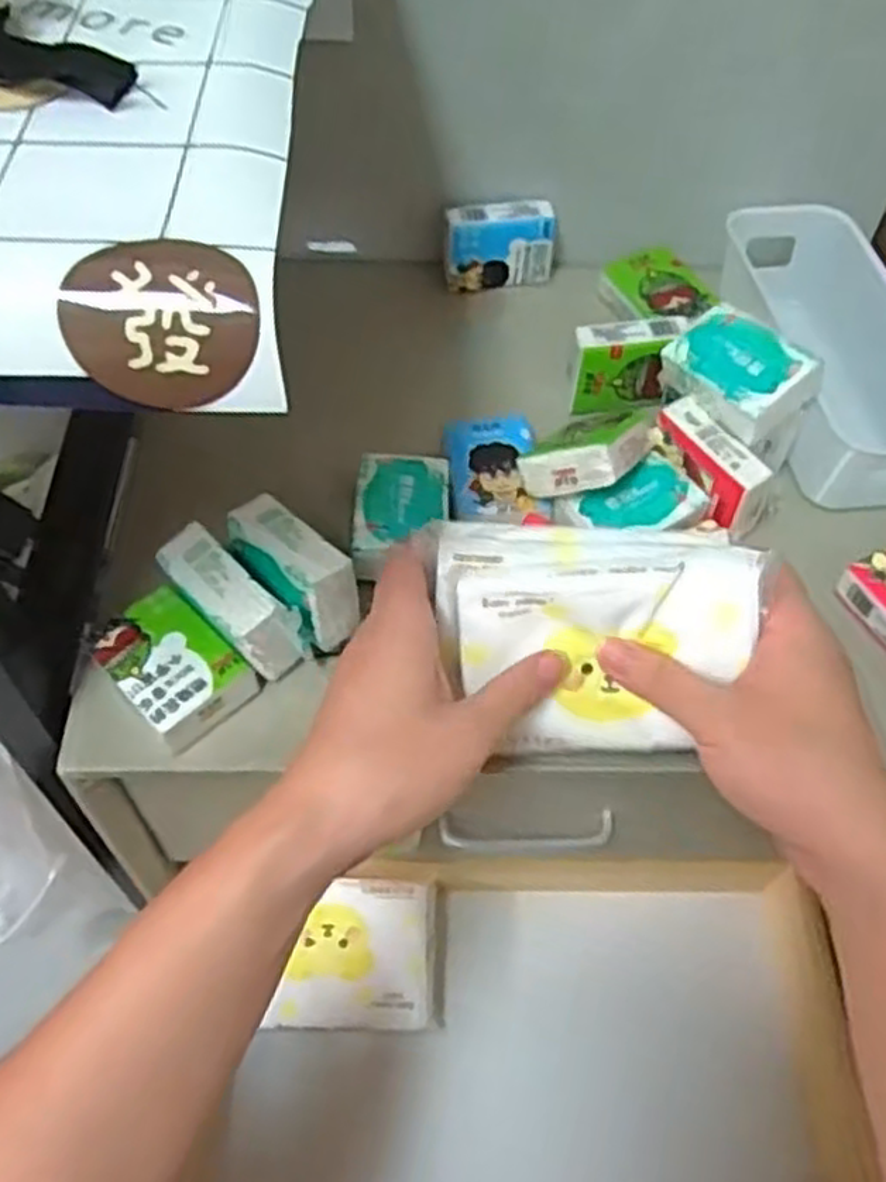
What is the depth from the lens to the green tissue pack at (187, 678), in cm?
47.0
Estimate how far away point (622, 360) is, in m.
0.579
